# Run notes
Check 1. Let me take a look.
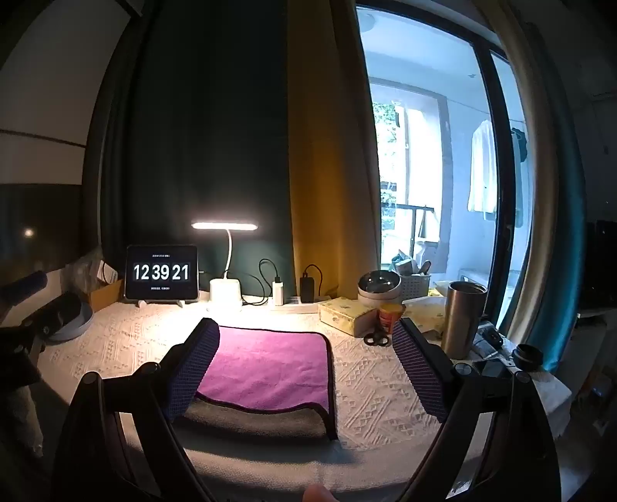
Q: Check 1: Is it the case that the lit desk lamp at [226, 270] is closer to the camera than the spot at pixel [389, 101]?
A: Yes
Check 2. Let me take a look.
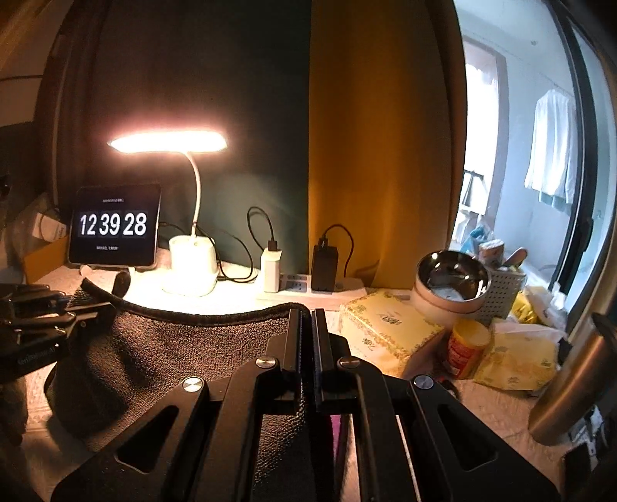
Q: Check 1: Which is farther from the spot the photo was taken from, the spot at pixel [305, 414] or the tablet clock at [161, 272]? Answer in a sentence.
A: The tablet clock at [161, 272] lies farther out.
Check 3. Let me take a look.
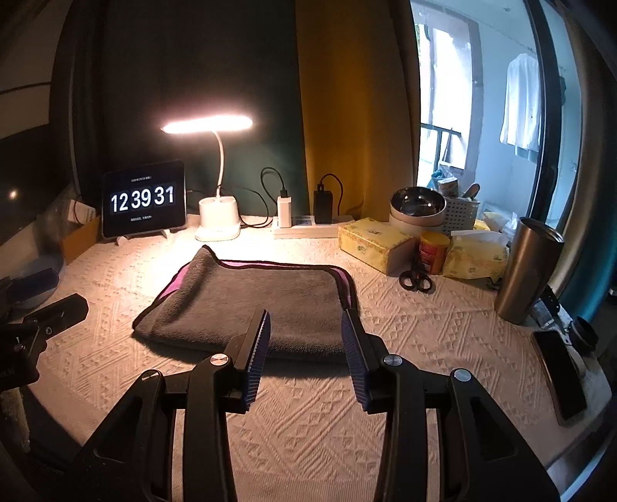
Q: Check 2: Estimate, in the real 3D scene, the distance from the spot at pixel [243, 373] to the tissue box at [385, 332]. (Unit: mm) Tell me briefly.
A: Around 226 mm.
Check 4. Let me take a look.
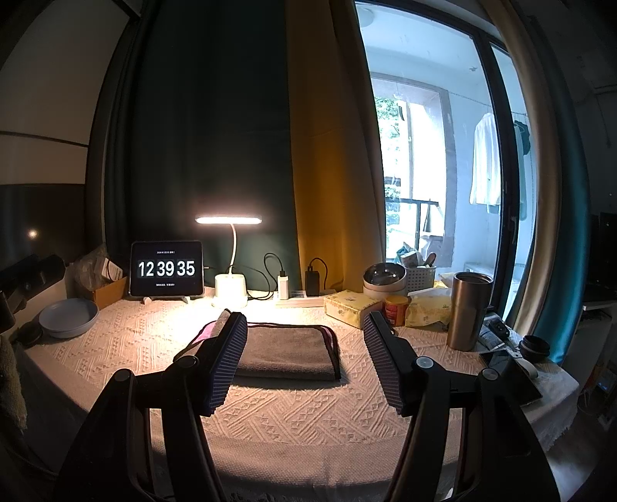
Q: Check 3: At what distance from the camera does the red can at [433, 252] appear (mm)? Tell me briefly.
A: Roughly 371 mm.
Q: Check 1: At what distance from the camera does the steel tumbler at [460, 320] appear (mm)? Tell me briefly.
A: 374 mm from the camera.
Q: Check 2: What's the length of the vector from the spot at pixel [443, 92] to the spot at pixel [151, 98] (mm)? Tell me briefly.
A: Estimated: 551 mm.
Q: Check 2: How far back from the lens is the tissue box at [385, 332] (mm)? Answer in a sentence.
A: The tissue box at [385, 332] sits about 256 mm away.
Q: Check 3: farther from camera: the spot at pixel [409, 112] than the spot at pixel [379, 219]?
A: No
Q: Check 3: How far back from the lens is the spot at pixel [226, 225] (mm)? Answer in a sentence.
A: That's 527 mm.
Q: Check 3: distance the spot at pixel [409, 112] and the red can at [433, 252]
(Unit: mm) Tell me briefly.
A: Straight line: 308 mm.
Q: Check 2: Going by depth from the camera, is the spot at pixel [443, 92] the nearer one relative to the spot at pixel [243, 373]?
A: No
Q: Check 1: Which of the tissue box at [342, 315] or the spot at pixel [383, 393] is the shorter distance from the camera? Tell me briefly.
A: Closer: the spot at pixel [383, 393]
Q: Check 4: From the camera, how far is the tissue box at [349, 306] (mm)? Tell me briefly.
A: 540 mm or so.
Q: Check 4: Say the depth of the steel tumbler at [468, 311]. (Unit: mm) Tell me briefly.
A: Somewhere near 366 mm.
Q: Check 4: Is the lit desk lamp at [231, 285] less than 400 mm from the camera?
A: No
